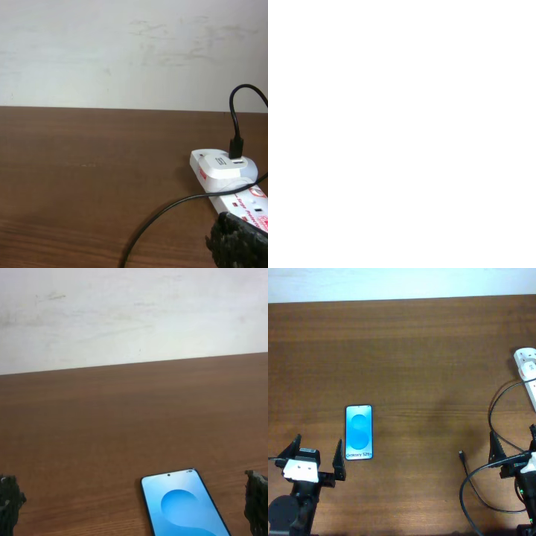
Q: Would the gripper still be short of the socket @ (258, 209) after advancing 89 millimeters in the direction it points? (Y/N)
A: Y.
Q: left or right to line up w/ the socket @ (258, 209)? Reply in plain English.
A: Right, that's it.
